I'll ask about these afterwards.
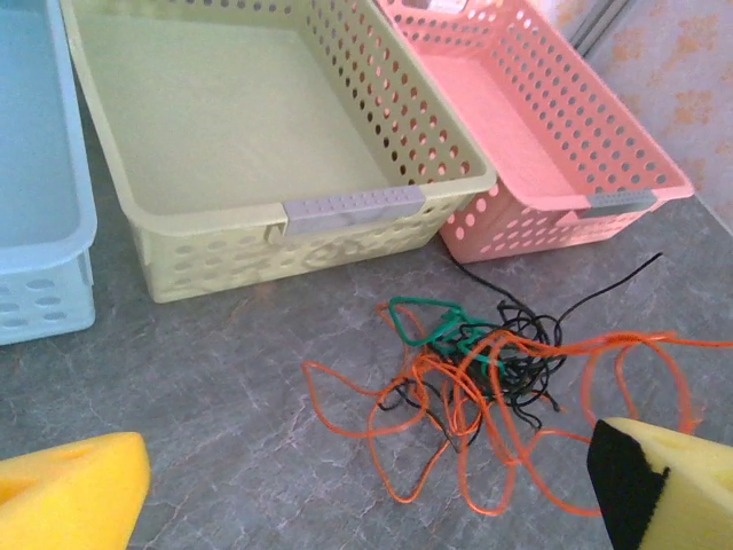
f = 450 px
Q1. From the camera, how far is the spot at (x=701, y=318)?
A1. 16.3 in

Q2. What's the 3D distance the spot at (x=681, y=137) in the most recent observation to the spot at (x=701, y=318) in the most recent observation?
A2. 14.2 in

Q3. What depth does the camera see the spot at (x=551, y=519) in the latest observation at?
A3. 10.1 in

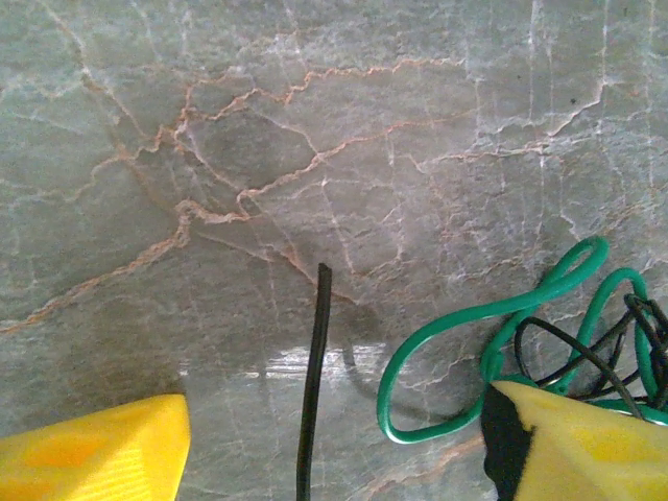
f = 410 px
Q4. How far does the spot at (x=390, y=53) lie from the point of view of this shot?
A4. 3.4 in

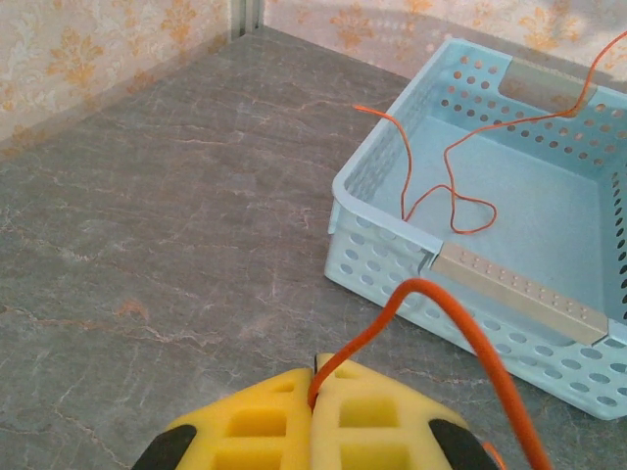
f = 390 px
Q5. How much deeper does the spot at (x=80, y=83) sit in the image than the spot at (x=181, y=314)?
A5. 5.1 in

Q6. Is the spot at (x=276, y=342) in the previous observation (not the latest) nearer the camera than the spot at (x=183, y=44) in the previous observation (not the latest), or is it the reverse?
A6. The spot at (x=183, y=44) in the previous observation (not the latest)

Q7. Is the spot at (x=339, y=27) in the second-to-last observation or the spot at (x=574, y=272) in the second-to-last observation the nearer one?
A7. The spot at (x=339, y=27) in the second-to-last observation

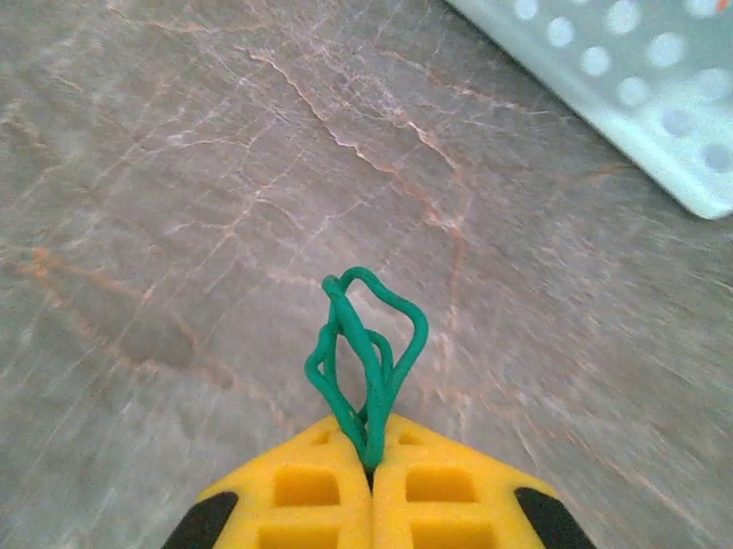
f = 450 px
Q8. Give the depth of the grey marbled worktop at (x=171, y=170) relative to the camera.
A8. 5.7 in

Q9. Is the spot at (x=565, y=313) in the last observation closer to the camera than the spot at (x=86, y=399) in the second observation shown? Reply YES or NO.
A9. NO

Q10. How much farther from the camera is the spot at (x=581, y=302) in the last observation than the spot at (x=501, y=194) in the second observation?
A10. 1.1 in

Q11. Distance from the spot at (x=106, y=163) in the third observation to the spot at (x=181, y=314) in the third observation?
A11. 6.3 in

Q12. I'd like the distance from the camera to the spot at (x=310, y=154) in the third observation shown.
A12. 14.1 in

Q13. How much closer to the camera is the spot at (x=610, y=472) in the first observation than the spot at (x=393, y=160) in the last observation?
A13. 2.4 in

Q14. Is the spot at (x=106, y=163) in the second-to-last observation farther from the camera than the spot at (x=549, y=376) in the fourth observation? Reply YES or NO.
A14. YES

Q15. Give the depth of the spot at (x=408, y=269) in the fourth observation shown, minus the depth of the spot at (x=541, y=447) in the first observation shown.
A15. -5.8 in

